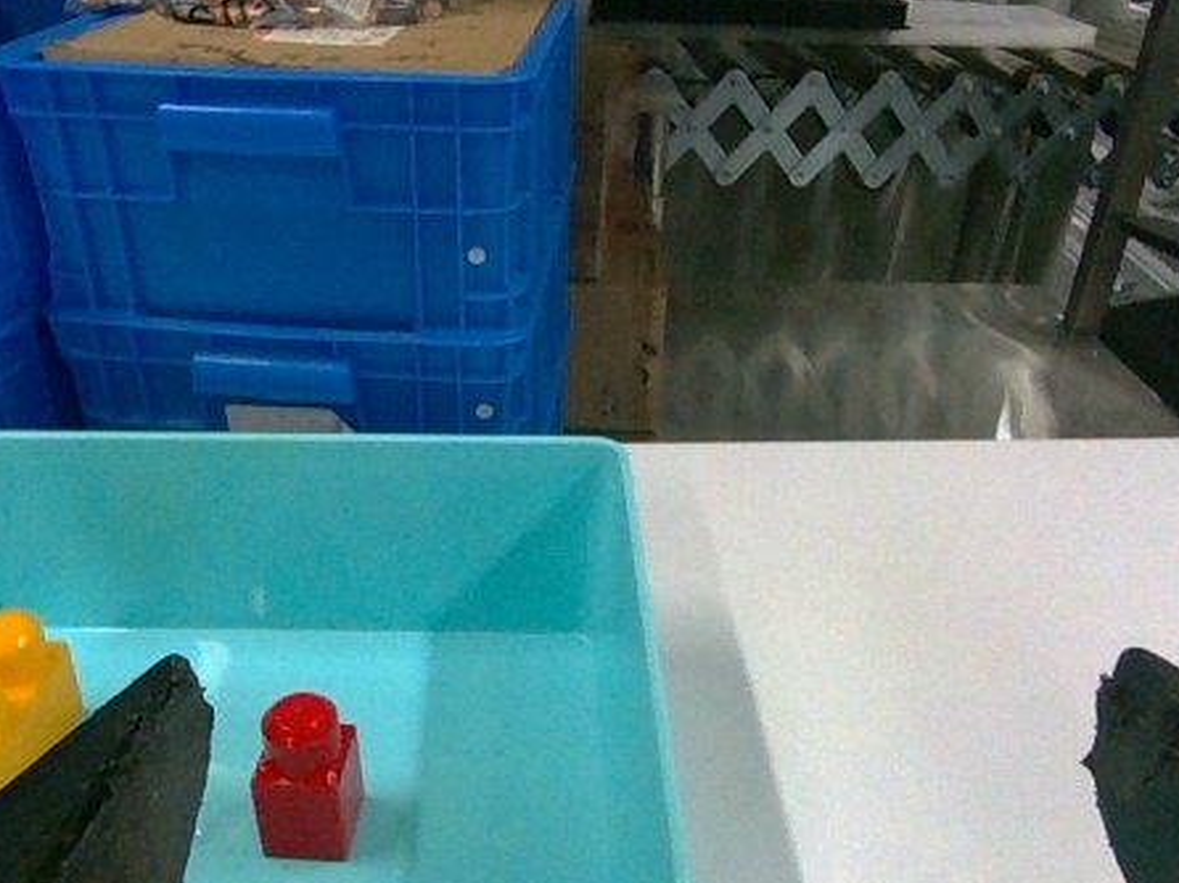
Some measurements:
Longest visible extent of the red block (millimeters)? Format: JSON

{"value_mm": 60}

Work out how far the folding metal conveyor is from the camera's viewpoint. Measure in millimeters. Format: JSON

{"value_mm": 1503}

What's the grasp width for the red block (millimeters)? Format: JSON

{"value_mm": 37}

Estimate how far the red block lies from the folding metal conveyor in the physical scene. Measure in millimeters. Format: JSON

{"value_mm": 1381}

